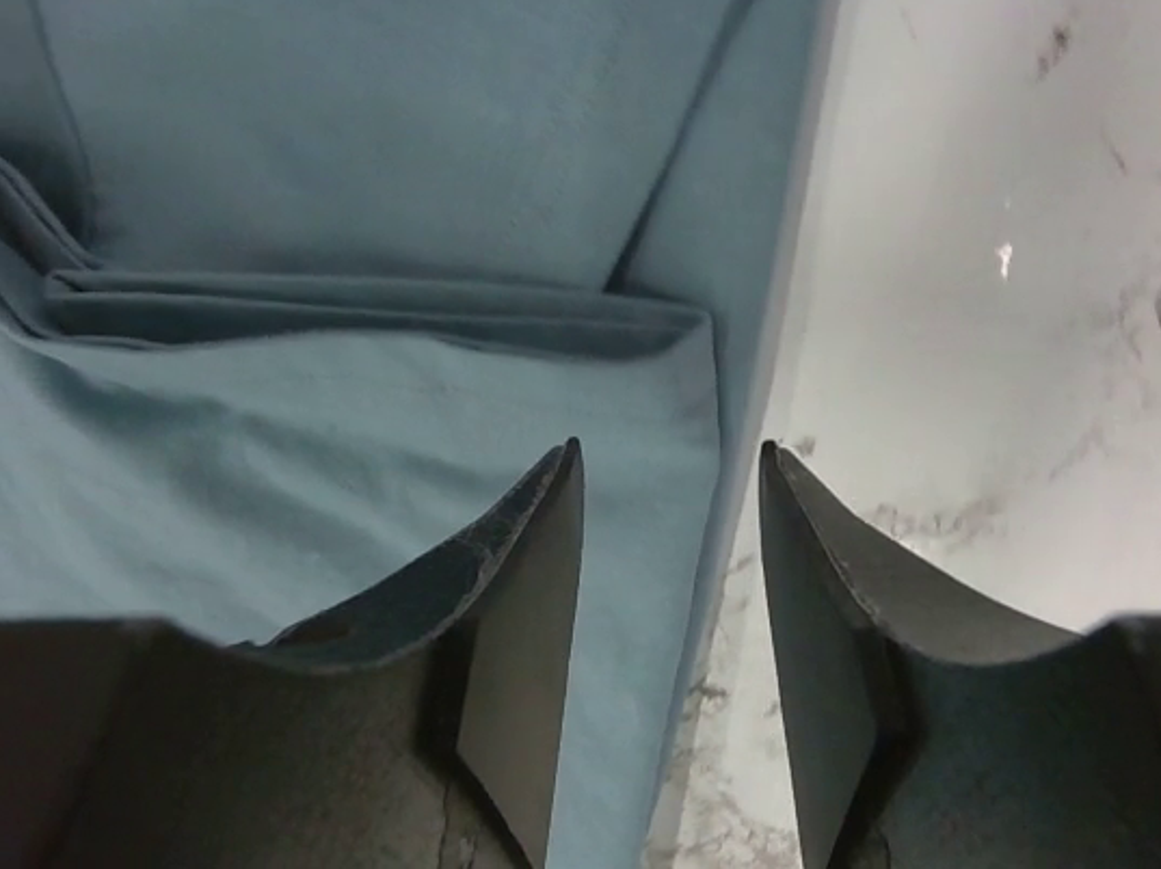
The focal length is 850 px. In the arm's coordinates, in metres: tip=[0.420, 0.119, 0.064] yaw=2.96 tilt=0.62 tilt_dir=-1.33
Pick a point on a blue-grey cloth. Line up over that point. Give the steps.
Blue-grey cloth: pixel (392, 132)
Where the gripper would land: (721, 393)
Offset right in the image ≈ -0.079 m
Offset up in the image ≈ 0.056 m
Image right, in the arm's axes = (cos(yaw), sin(yaw)) = (cos(2.96), sin(2.96)) = (-0.984, 0.181)
Image up, in the arm's axes = (-sin(yaw), cos(yaw)) = (-0.181, -0.984)
Move = offset right × image right + offset up × image up = -0.079 × (-0.984, 0.181) + 0.056 × (-0.181, -0.984) = (0.068, -0.069) m
Goal = tip + move = (0.420, 0.119) + (0.068, -0.069) = (0.488, 0.050) m
Length of the move = √(0.068² + (-0.069)²) = 0.097 m
Lined up before the move (within 0.02 m)? 0.097 ≥ 0.02, so no
